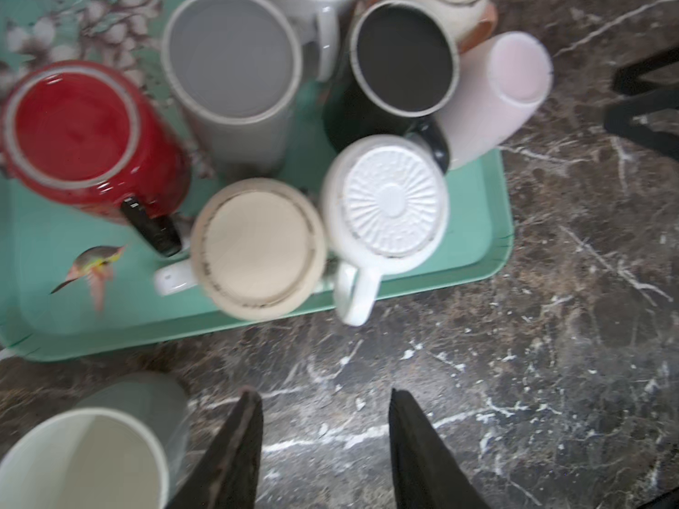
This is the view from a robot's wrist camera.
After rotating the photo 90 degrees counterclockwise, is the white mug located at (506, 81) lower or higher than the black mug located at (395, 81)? higher
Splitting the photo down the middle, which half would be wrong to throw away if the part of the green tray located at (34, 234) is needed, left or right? left
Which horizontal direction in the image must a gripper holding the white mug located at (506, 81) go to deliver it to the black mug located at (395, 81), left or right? left
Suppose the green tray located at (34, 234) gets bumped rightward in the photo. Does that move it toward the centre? yes
